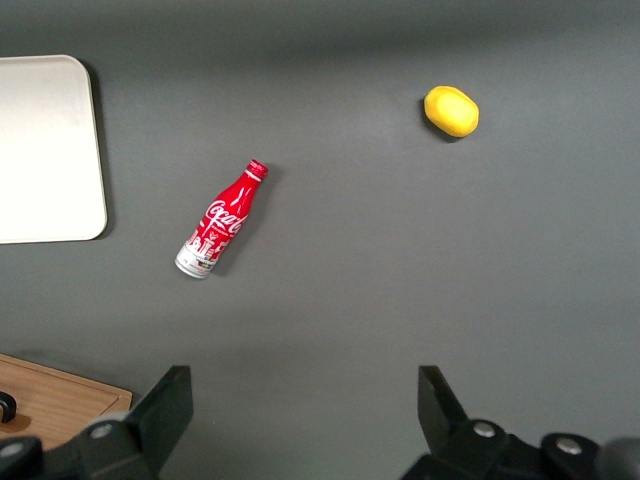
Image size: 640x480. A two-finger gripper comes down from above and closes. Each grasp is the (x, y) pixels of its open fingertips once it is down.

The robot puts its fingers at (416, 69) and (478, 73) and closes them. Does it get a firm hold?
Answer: No

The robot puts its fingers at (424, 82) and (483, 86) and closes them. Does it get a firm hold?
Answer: No

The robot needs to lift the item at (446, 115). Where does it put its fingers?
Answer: [[433, 134], [465, 90]]

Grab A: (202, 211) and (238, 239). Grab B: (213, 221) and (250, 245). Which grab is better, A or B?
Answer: A

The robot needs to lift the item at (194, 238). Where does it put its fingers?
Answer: [[205, 204], [245, 233]]

